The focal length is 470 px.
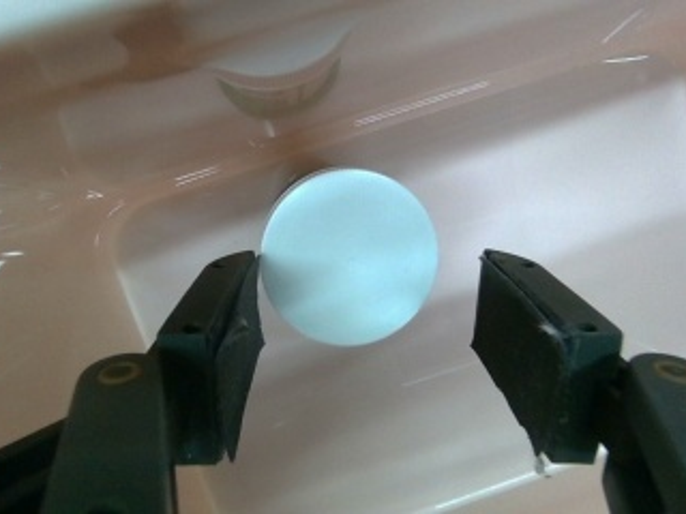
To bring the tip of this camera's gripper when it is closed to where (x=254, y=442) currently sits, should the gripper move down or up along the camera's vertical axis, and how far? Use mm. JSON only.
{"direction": "down", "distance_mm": 60}

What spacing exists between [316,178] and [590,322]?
2.35 inches

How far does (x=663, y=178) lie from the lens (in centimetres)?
17.0

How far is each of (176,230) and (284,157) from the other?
4.3 centimetres

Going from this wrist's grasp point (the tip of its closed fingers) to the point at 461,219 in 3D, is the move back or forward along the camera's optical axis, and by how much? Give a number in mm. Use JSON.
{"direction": "forward", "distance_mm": 49}

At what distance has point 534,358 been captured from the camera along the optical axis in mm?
81

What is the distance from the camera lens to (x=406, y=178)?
15.8cm

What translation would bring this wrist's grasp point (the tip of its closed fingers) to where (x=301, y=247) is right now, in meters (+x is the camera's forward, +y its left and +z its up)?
(-0.009, 0.014, 0.010)

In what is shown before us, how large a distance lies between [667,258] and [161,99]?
0.610 feet

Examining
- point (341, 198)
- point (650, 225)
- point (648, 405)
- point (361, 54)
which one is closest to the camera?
point (648, 405)

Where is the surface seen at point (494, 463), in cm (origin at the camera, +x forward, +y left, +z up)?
(18.1, -5.8, -8.0)

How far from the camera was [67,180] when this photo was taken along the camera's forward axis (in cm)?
14.2

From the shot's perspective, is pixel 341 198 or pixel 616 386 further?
pixel 341 198

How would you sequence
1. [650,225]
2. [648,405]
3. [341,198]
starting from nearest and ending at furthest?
[648,405] < [341,198] < [650,225]

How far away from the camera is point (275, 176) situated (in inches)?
5.98

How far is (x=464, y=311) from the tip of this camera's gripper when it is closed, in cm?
6.8

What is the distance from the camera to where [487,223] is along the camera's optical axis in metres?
0.165

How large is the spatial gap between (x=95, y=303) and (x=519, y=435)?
0.532 feet

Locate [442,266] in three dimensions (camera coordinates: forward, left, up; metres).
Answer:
(0.165, -0.035, -0.003)

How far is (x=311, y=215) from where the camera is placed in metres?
0.104

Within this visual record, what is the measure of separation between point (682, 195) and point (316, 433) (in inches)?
6.24

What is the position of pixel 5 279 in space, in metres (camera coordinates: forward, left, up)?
(0.145, 0.110, -0.007)

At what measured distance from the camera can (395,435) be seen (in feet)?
0.571

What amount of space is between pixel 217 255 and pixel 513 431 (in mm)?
129

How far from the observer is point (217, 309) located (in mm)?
78

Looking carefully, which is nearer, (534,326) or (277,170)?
(534,326)

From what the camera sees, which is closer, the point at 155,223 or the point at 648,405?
the point at 648,405
